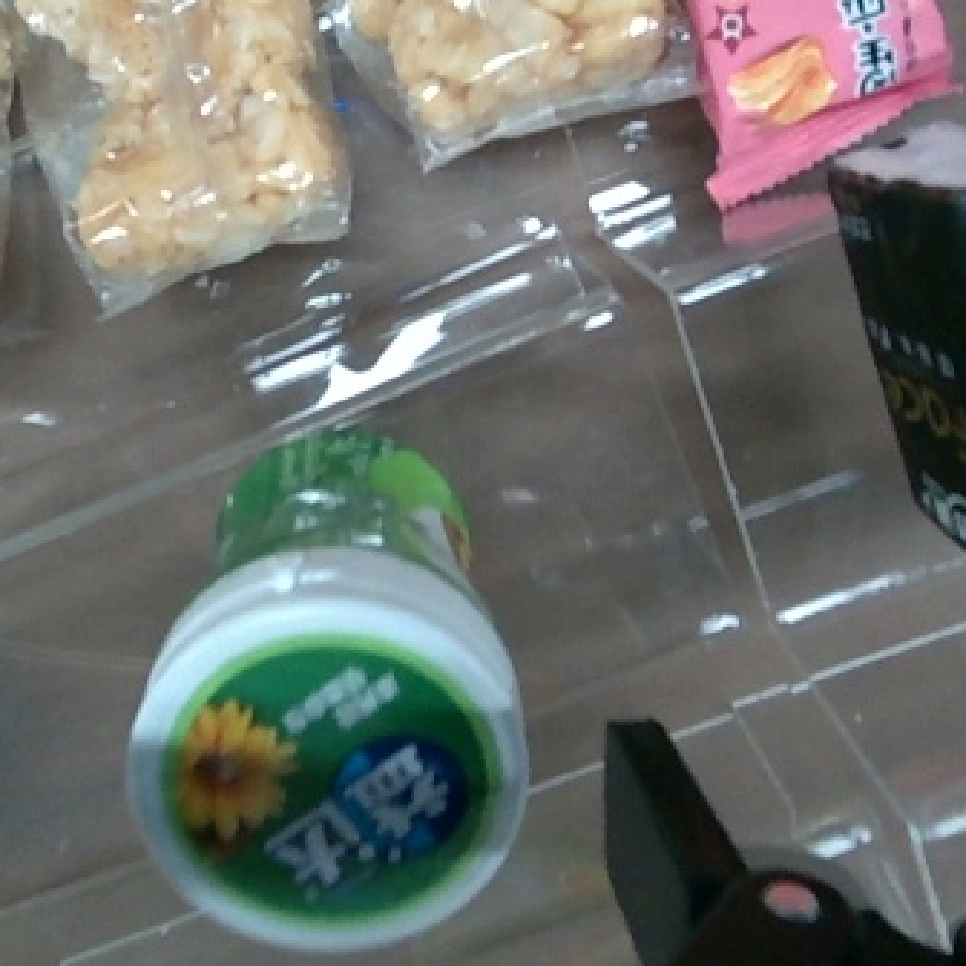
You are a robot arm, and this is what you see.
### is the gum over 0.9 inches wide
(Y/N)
Y

